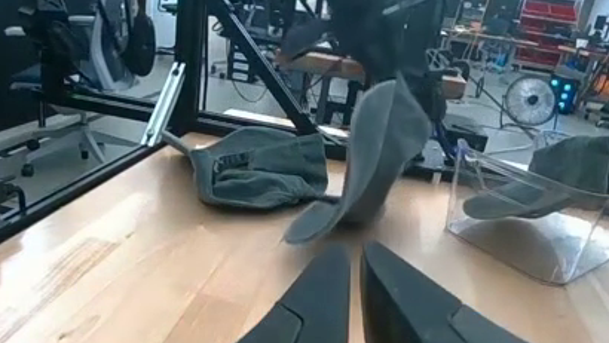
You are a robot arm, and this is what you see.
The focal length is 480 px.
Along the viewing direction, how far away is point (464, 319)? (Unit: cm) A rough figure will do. Depth: 7 cm.
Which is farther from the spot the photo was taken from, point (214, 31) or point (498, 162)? Point (214, 31), I'd say.
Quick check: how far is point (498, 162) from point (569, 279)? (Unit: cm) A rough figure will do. The distance is about 15 cm.
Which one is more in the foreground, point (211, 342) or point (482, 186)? Point (211, 342) is nearer the lens.
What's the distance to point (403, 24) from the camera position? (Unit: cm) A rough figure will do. 48 cm, roughly.
